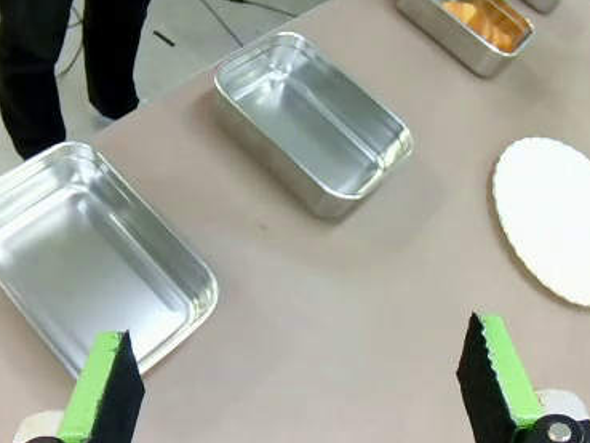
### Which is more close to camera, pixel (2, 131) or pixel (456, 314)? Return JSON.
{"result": "pixel (456, 314)"}

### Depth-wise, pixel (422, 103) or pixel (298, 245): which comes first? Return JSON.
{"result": "pixel (298, 245)"}

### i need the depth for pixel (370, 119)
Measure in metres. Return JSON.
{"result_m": 0.577}

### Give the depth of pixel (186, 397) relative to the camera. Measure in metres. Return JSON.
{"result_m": 0.431}

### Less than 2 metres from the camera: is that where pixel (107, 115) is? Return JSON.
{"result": true}

